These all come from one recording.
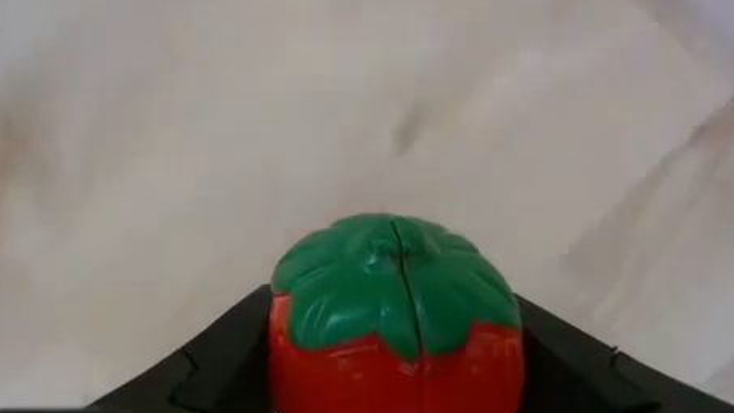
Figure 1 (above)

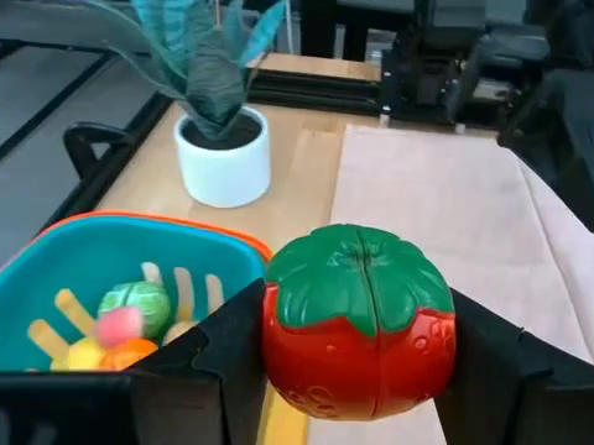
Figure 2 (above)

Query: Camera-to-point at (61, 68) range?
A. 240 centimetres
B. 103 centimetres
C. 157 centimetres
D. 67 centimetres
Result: A
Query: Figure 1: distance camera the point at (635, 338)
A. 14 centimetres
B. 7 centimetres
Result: A
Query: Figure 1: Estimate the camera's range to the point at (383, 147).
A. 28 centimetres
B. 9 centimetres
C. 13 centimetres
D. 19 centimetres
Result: C
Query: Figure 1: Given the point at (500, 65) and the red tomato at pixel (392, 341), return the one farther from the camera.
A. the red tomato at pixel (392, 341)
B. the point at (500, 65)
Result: B
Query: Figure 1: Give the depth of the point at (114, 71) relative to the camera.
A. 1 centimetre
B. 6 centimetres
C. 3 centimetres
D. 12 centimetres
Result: D
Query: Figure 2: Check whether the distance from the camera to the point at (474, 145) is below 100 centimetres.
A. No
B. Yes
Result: B
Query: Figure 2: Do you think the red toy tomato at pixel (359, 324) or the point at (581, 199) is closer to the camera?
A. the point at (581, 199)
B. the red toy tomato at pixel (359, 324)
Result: B
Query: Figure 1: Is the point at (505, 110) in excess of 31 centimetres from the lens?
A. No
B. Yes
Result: A
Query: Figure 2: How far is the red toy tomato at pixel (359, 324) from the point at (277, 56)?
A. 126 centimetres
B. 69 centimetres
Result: B
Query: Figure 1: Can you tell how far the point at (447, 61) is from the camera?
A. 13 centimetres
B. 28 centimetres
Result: A
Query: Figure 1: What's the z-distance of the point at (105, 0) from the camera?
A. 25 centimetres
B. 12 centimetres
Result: B
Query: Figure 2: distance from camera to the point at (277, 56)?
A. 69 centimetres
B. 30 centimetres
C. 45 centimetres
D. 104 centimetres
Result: A
